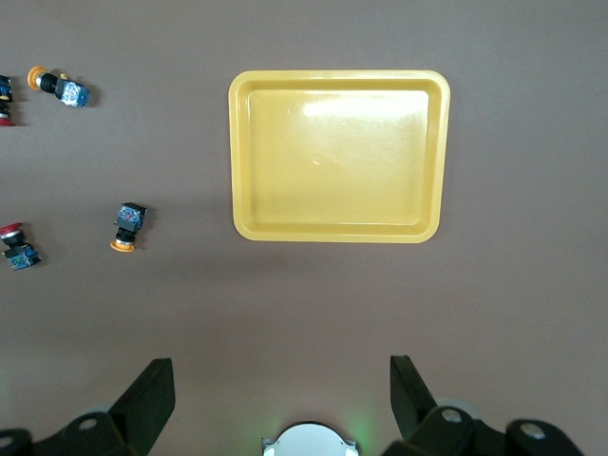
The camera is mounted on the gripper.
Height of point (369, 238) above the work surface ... 2.4 cm.
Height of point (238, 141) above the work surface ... 2.6 cm.
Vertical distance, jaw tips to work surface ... 46.4 cm.
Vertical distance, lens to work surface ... 60.9 cm.
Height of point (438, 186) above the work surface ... 2.6 cm.
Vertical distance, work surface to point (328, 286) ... 0.0 cm.
